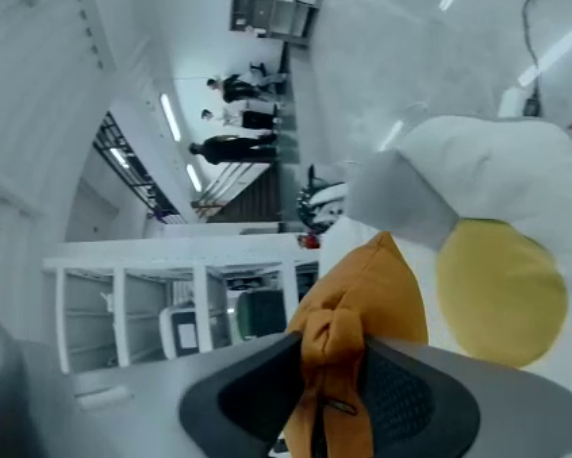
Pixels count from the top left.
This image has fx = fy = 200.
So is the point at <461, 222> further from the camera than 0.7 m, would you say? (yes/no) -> no
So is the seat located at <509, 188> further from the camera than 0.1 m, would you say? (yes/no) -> yes
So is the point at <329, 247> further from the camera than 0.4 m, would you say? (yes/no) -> yes
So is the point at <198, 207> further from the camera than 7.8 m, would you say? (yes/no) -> no
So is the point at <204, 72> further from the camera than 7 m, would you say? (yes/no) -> no
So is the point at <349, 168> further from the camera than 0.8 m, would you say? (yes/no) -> yes
